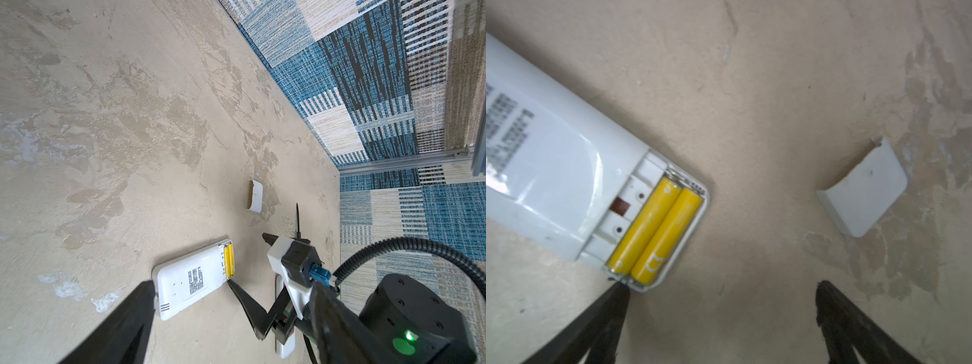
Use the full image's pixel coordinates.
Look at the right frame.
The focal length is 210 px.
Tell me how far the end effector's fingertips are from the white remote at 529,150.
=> ~9.4cm
